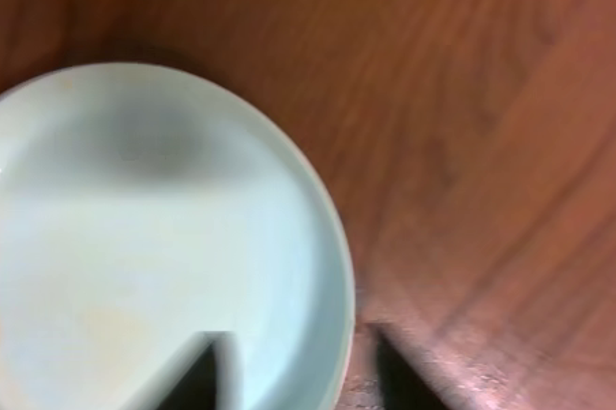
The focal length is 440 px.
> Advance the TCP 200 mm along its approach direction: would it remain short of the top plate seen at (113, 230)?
nope
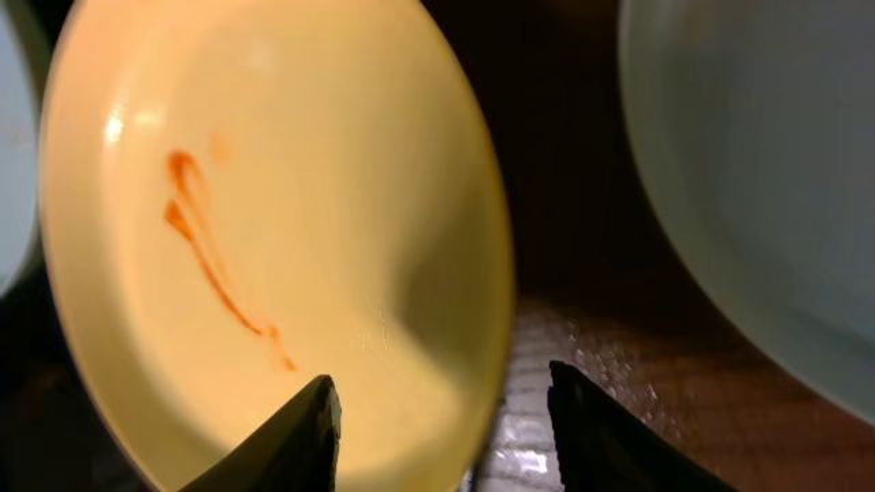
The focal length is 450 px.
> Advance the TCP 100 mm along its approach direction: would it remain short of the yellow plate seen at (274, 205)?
nope
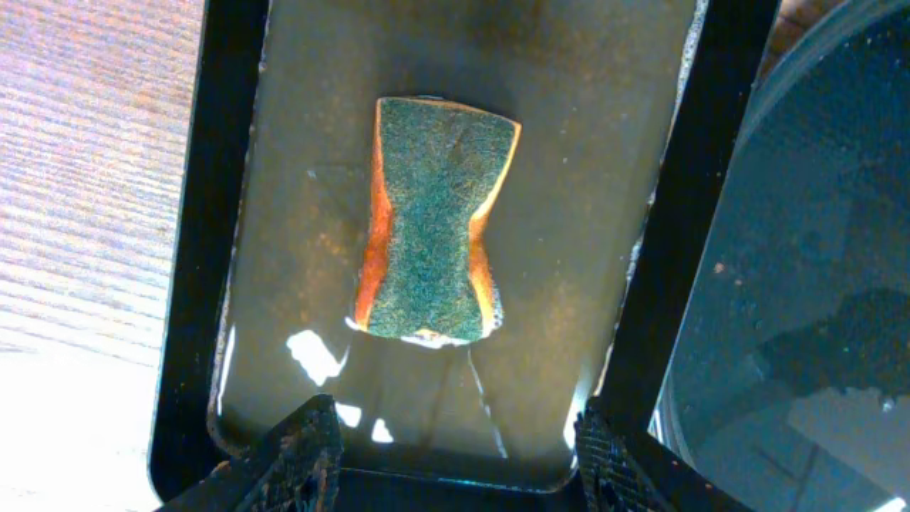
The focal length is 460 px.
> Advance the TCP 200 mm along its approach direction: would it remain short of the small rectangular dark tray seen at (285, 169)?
nope
